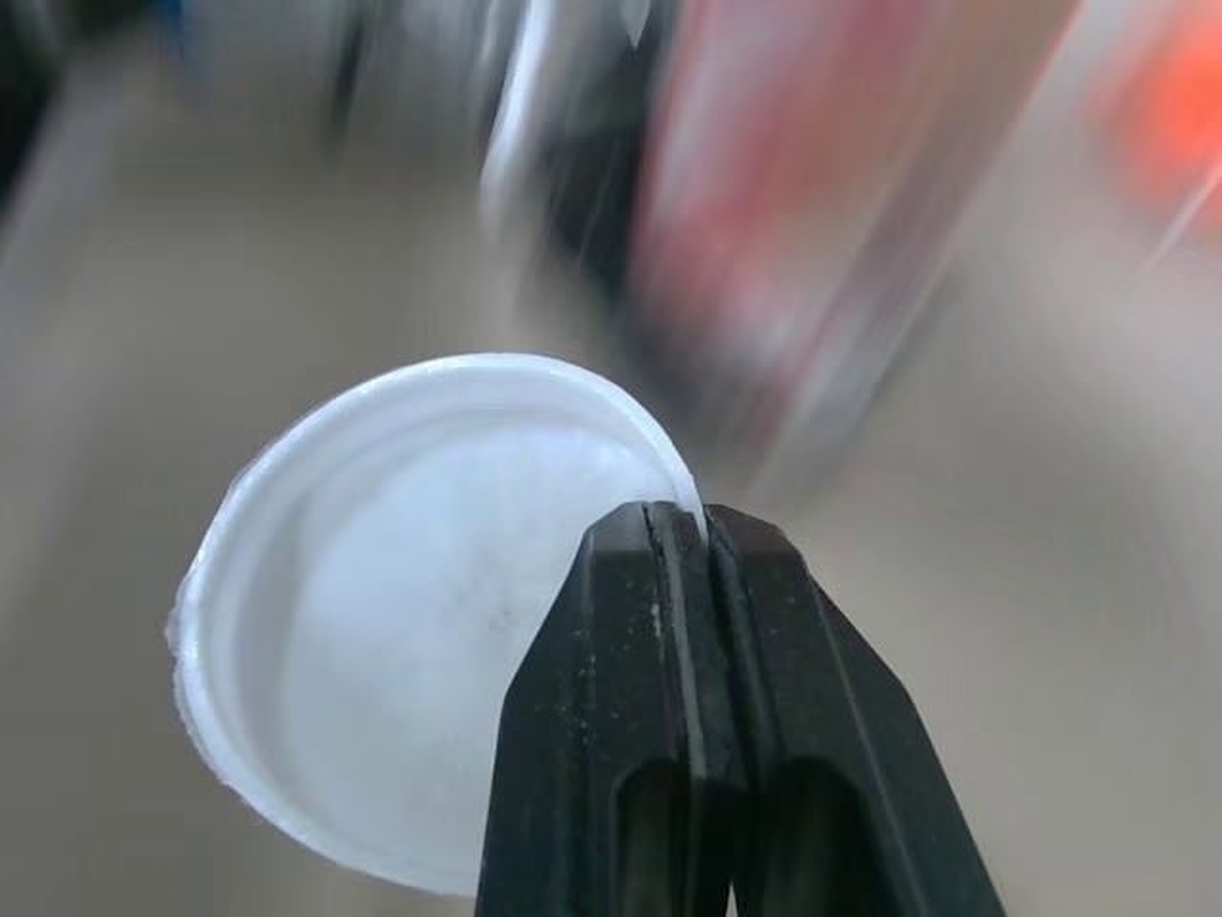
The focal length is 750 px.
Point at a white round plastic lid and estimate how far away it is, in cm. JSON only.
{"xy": [375, 577], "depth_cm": 10.0}
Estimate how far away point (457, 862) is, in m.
0.087
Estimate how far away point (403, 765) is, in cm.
9.4
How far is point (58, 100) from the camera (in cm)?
31.7
